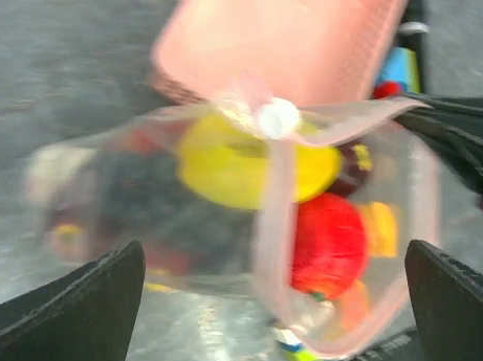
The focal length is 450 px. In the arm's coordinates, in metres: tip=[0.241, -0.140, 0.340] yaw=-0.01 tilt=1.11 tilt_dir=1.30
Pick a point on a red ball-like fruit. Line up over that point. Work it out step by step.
Red ball-like fruit: at (330, 257)
Spot straight below the gripper: (117, 262)
Offset right in the image ~ 0.083 m
Offset up in the image ~ 0.001 m
Image right, in the arm's axes = (cos(yaw), sin(yaw)) = (cos(-0.01), sin(-0.01)) = (1.000, -0.010)
Image up, in the arm's axes = (-sin(yaw), cos(yaw)) = (0.010, 1.000)
Move = offset right * image right + offset up * image up = 0.083 * (1.000, -0.010) + 0.001 * (0.010, 1.000) = (0.083, 0.000) m
New position = tip + move = (0.241, -0.140) + (0.083, 0.000) = (0.324, -0.140) m
Length of the move = sqrt(0.083**2 + 0.000**2) = 0.083 m
Lined up before the move (within 0.02 m)? 0.083 >= 0.02, so no
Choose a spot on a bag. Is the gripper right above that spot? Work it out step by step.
Bag: at (271, 197)
Spot straight below the gripper: (117, 262)
Offset right in the image ~ 0.030 m
Offset up in the image ~ 0.028 m
Image right, in the arm's axes = (cos(yaw), sin(yaw)) = (cos(-0.01), sin(-0.01)) = (1.000, -0.010)
Image up, in the arm's axes = (-sin(yaw), cos(yaw)) = (0.010, 1.000)
Move = offset right * image right + offset up * image up = 0.030 * (1.000, -0.010) + 0.028 * (0.010, 1.000) = (0.030, 0.028) m
New position = tip + move = (0.241, -0.140) + (0.030, 0.028) = (0.271, -0.112) m
Length of the move = sqrt(0.030**2 + 0.028**2) = 0.041 m
Lined up (within 0.02 m)? 0.041 >= 0.02, so no
